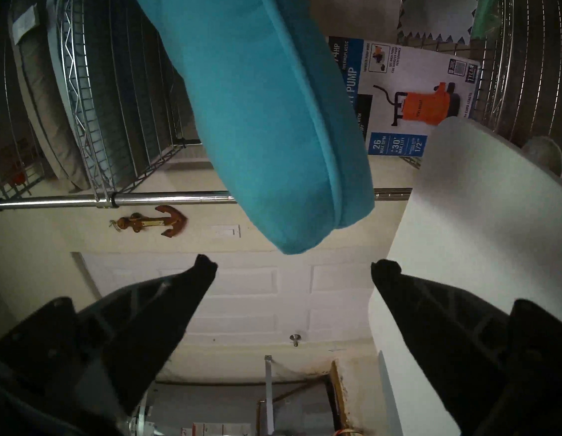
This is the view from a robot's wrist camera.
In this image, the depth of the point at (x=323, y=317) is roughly 58.3 in.
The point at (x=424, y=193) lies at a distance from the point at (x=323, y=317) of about 52.2 in.
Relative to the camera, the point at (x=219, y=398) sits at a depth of 62.8 in.
